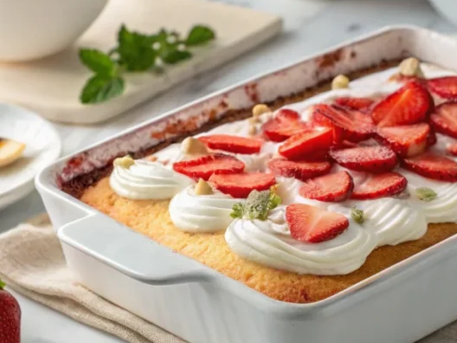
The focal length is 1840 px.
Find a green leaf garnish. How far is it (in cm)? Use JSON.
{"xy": [135, 57], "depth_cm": 118.9}
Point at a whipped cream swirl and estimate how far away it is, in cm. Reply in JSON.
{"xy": [299, 252], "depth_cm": 88.8}
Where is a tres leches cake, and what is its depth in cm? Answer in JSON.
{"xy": [352, 177], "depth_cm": 96.1}
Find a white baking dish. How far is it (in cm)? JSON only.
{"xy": [387, 294], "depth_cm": 88.0}
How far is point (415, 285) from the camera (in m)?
0.892
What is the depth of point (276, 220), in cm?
90.9
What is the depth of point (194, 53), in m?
1.229
